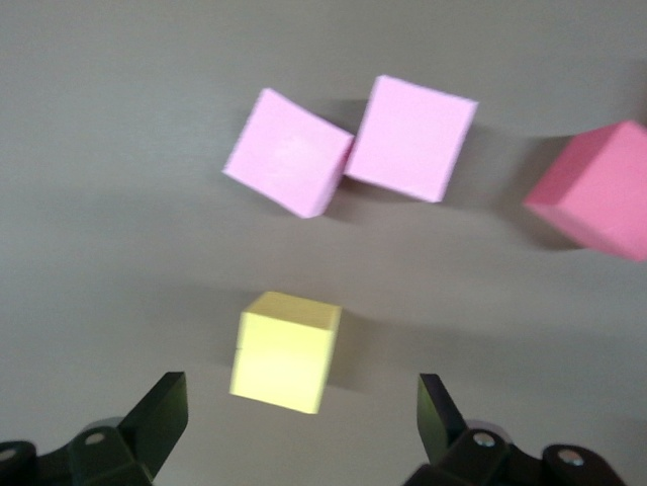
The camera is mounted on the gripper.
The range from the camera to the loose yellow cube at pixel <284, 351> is 267 millimeters.
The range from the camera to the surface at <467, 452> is 100 millimeters.
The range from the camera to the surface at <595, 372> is 300 millimeters.
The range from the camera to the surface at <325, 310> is 305 millimeters.
